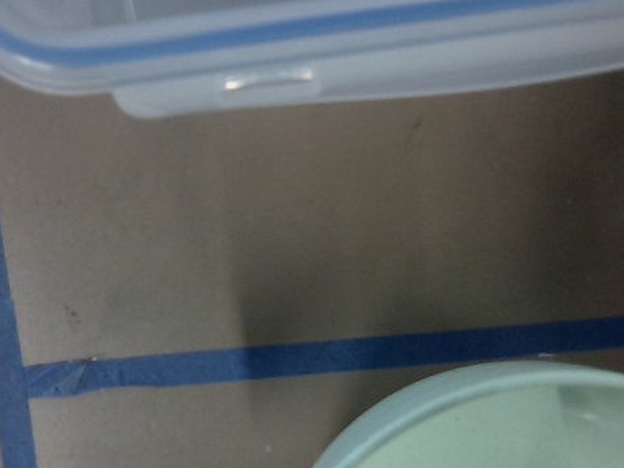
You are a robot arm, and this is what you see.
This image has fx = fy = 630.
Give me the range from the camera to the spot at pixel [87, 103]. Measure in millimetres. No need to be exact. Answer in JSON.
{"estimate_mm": 174}
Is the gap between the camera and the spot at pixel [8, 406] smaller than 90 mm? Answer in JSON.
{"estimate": false}
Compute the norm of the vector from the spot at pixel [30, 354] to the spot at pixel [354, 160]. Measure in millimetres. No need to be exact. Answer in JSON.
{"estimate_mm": 109}
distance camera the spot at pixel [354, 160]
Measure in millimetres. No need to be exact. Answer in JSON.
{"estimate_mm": 181}
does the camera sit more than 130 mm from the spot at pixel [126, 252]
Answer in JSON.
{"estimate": true}
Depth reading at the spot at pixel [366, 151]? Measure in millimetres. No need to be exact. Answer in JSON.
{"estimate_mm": 181}
